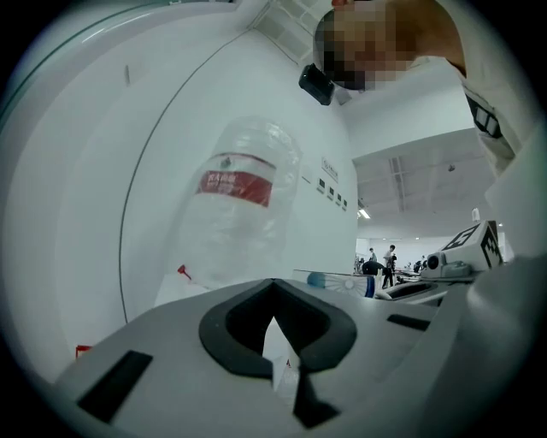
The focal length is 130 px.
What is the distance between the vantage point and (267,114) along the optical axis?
0.583 m

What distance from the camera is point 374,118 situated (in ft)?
3.886

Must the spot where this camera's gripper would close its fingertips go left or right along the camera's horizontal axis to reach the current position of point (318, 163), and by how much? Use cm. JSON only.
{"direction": "right", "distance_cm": 31.6}

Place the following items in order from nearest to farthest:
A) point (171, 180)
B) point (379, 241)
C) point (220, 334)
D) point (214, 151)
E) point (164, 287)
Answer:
1. point (220, 334)
2. point (164, 287)
3. point (214, 151)
4. point (171, 180)
5. point (379, 241)

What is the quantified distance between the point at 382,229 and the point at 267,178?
719.9 cm

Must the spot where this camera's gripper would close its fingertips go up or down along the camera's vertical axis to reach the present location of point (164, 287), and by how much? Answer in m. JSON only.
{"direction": "down", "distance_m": 0.095}

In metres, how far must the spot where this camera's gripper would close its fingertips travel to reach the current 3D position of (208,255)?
0.163

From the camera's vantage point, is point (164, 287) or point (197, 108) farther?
point (197, 108)

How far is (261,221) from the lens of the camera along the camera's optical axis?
248 millimetres

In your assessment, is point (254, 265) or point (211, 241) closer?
point (211, 241)

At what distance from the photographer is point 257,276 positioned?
0.246 m

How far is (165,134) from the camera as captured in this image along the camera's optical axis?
30.7cm

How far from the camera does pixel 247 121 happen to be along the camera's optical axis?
28.2 centimetres

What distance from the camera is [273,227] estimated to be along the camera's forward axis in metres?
0.267

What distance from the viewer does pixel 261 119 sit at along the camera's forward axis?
28.9 centimetres

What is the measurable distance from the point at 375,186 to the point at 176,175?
473.8cm

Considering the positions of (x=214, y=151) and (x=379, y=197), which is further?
(x=379, y=197)

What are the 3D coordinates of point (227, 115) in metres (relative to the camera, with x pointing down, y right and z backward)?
(-0.434, -0.187, -0.444)

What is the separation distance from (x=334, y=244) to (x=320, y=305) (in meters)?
0.951

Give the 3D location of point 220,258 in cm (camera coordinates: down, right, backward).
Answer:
(7.3, -9.2, -21.6)

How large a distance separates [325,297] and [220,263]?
0.645 ft

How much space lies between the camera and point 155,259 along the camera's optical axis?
28.8 cm

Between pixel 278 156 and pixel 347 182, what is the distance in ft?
3.784

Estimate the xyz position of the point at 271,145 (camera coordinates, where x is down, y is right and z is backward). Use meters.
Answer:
(-0.169, -0.002, -0.276)

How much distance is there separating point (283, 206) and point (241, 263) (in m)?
0.152

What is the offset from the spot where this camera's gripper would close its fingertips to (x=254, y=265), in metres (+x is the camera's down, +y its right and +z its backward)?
(0.039, -0.043, -0.129)

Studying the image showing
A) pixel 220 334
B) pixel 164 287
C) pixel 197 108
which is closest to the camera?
pixel 220 334
